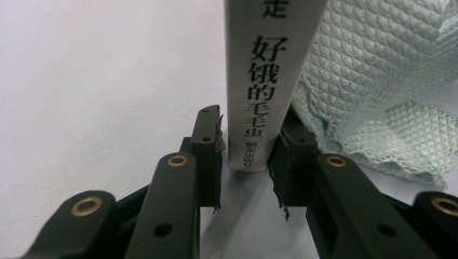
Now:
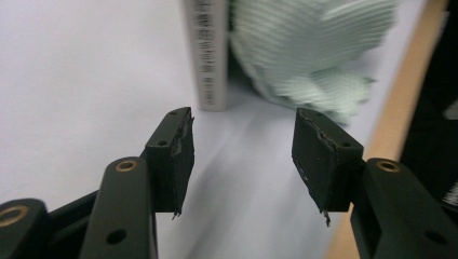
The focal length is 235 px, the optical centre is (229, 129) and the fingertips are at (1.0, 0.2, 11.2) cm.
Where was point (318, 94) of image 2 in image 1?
[402, 147]
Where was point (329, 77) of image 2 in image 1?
[410, 116]
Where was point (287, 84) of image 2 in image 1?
[359, 136]
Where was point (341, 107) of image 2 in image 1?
[436, 165]
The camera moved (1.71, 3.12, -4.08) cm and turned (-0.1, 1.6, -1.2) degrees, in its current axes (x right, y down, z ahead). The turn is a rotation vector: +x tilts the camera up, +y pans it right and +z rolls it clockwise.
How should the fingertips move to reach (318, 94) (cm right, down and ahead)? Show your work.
Match in image 1: (402, 147)
Lens distortion: small
Corrected for the turn = (402, 147) rotated by (0.1, -1.6, 1.2) degrees = (392, 150)
Parallax in x = 392 - 318 = 74 px
Pixels from centre = 392 - 229 = 163 px
Depth = (focal length * move right - pixels from centre * move ahead) / parallax = (235 * 1.71 - 163 * (-4.08)) / 74 = (401.85 - (-665.04)) / 74 = 1066.89 / 74 = 14.4 cm
Right of the camera = (x - centre x) * depth / focal length = (318 - 229) * 14.4 / 235 = 5.5 cm
Down from the camera = (y - centre y) * depth / focal length = (94 - 129) * 14.4 / 235 = -2.1 cm
Offset = (right, down, depth) - fingertips = (5.5, -2.1, 14.4) - (1.0, 0.2, 11.2) = (4.5, -2.3, 3.2) cm
Between the fingers? no
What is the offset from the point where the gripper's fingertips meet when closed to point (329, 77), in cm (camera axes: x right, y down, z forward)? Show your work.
Match in image 1: (410, 116)
Lens distortion: small
Corrected for the turn = (410, 116) rotated by (0.1, -1.6, 1.2) degrees = (400, 120)
Parallax in x = 400 - 329 = 71 px
Pixels from centre = 400 - 229 = 171 px
Depth = (focal length * move right - pixels from centre * move ahead) / parallax = (235 * 1.71 - 171 * (-4.08)) / 71 = (401.85 - (-697.68)) / 71 = 1099.53 / 71 = 15.5 cm
Right of the camera = (x - centre x) * depth / focal length = (329 - 229) * 15.5 / 235 = 6.6 cm
Down from the camera = (y - centre y) * depth / focal length = (77 - 129) * 15.5 / 235 = -3.4 cm
Offset = (right, down, depth) - fingertips = (6.6, -3.4, 15.5) - (1.0, 0.2, 11.2) = (5.6, -3.6, 4.3) cm
Between the fingers? no
